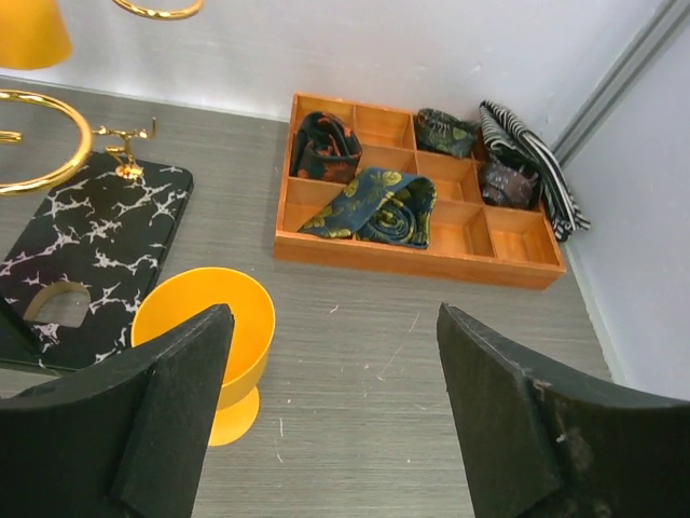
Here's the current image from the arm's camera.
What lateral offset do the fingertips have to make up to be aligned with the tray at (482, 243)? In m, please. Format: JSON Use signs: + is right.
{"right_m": 0.180}
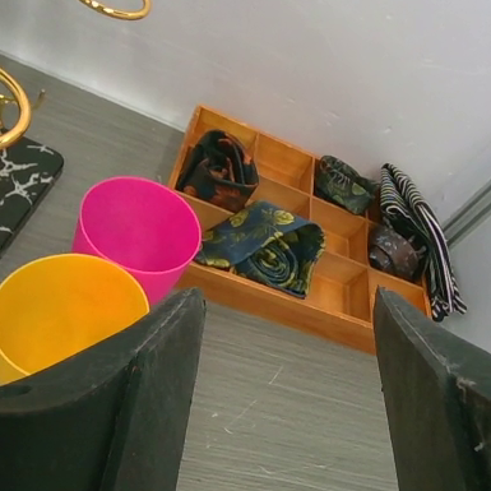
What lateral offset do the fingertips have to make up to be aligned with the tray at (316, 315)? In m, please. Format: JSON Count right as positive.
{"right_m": 0.027}
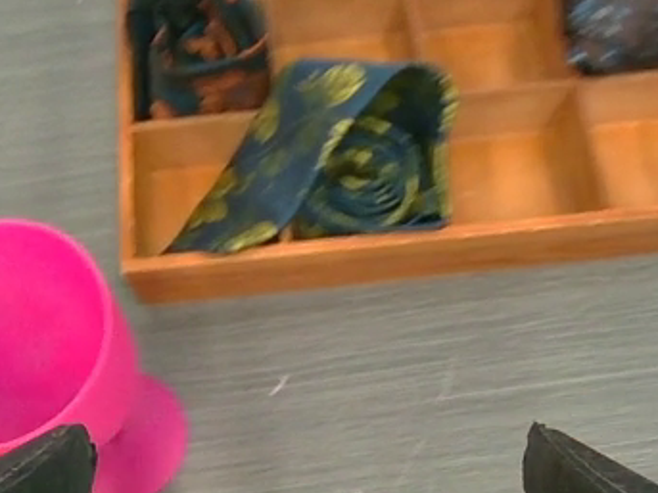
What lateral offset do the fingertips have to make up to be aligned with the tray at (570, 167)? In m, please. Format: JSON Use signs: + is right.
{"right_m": 0.148}
